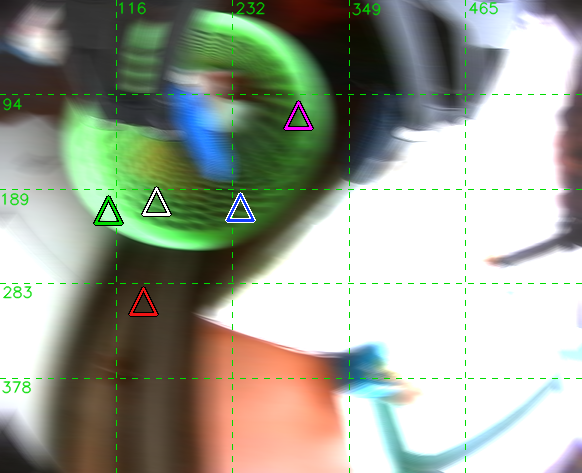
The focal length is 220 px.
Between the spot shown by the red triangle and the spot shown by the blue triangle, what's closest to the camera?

the spot shown by the blue triangle

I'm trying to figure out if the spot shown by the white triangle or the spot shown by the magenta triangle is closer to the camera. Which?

the spot shown by the magenta triangle

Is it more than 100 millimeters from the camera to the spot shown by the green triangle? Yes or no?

yes

